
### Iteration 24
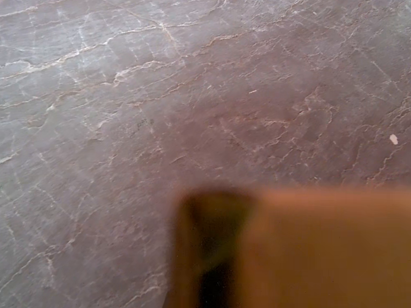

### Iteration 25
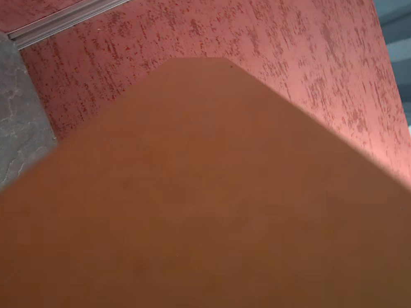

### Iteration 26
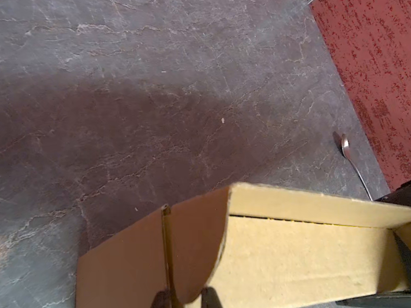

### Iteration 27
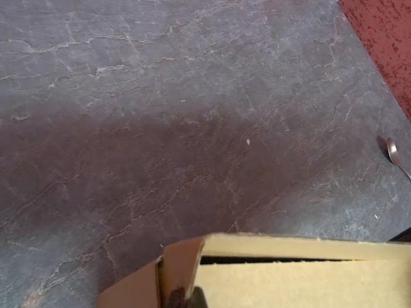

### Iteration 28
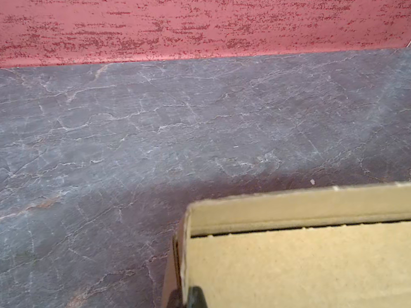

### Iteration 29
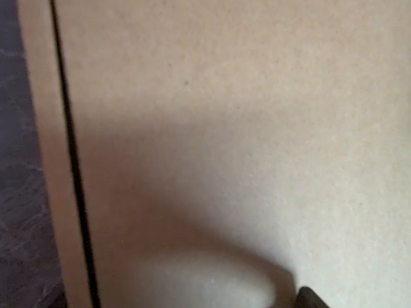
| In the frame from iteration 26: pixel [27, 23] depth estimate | 24.3 centimeters |
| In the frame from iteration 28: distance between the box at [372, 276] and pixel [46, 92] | 41.2 centimeters |
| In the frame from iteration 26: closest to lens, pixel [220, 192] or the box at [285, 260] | pixel [220, 192] |
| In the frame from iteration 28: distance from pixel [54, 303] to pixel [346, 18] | 65.9 centimeters |
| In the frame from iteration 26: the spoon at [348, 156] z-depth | 57.2 centimeters |
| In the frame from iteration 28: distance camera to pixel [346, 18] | 58.3 centimeters |
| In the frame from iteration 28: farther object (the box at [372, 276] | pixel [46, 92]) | pixel [46, 92] |
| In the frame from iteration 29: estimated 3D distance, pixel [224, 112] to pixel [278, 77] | 2.1 centimeters |
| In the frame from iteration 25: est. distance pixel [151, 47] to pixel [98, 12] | 16.1 centimeters |
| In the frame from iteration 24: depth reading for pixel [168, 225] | 15.5 centimeters |
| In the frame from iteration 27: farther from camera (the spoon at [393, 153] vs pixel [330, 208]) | the spoon at [393, 153] |
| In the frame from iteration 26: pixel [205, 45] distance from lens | 40.1 centimeters |
